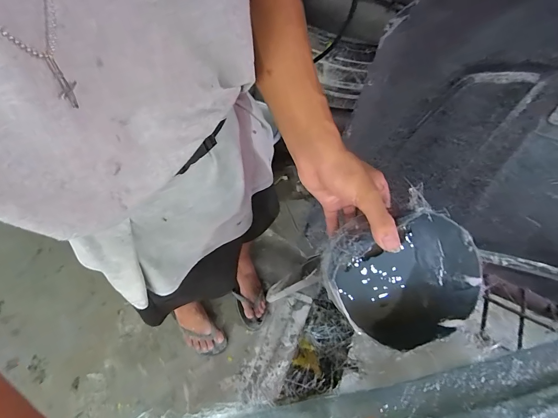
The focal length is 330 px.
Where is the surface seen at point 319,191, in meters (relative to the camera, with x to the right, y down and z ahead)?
(0.047, -0.021, 0.398)

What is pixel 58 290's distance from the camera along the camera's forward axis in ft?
3.691

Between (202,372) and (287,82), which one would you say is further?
(202,372)

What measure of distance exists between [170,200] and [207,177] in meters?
0.052

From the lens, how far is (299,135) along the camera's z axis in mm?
363

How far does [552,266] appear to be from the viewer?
3.781 ft

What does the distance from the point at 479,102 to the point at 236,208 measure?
2.626 feet

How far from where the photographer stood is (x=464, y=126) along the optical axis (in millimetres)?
966

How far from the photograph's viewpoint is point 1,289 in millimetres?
994

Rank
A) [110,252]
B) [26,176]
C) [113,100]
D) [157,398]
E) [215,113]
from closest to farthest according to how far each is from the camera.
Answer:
[26,176] < [113,100] < [215,113] < [110,252] < [157,398]

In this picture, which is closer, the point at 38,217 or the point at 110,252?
the point at 38,217

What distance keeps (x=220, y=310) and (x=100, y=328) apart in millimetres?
427

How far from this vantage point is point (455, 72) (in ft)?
2.923

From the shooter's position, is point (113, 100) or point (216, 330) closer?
point (113, 100)

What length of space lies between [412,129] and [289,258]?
64.0 centimetres

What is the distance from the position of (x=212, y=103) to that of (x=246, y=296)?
0.917 m

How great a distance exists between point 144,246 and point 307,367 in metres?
0.247

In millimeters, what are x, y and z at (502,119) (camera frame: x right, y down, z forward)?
(599, -242, 956)

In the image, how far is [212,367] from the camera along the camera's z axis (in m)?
1.098

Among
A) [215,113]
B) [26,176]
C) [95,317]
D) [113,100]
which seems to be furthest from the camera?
[95,317]

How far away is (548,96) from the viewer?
90.0 cm

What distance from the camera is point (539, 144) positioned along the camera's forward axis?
1038mm

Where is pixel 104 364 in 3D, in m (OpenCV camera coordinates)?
(-0.572, 0.508, 1.006)
